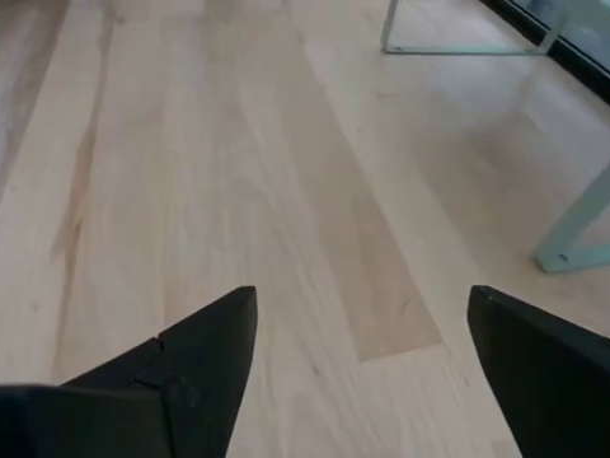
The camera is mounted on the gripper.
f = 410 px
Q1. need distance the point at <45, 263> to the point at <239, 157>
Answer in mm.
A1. 141 mm.

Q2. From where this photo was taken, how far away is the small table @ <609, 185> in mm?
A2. 201 mm.

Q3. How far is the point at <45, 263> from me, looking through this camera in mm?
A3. 232 mm.

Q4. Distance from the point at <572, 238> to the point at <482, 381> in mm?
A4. 99 mm.

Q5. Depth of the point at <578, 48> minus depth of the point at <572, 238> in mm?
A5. 237 mm.

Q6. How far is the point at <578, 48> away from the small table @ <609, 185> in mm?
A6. 365 mm.

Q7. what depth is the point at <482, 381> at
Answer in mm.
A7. 203 mm.

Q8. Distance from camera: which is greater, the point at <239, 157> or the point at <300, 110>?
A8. The point at <300, 110>.

